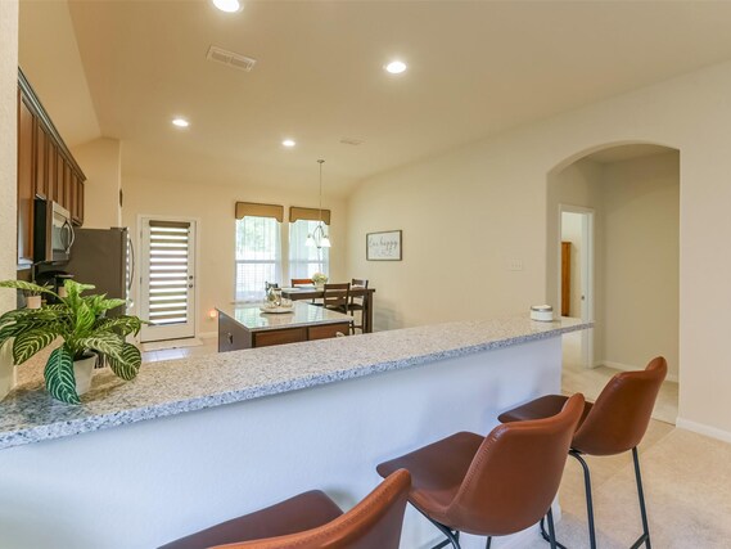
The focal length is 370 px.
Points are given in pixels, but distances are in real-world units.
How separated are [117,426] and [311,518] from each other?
530 millimetres

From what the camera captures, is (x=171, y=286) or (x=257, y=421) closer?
(x=257, y=421)

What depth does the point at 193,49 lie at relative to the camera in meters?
2.54

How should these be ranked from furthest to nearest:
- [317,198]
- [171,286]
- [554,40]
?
[317,198] → [171,286] → [554,40]

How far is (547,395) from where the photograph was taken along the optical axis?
1960 mm

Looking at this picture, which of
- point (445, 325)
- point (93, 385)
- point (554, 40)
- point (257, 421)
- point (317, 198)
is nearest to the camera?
point (93, 385)

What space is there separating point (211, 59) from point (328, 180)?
3.91 metres

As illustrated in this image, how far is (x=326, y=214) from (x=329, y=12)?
493cm

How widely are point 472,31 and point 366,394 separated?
2.38 metres

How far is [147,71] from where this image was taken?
9.28ft

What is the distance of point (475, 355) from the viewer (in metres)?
1.62

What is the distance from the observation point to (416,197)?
5525 mm

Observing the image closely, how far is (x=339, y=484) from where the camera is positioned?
122cm

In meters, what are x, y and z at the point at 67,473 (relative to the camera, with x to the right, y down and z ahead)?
(-0.68, 0.45, 0.79)

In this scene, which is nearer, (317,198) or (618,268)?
(618,268)

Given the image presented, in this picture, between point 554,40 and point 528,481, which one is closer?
point 528,481

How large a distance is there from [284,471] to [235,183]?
589 centimetres

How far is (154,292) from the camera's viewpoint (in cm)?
568

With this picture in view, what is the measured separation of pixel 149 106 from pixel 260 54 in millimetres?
1563

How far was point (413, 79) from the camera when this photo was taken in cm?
301

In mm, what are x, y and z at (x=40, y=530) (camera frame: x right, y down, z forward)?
(-727, 571, 779)

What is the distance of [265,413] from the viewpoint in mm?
1054

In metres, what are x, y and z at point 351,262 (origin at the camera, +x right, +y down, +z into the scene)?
(-0.30, -0.23, 7.24)
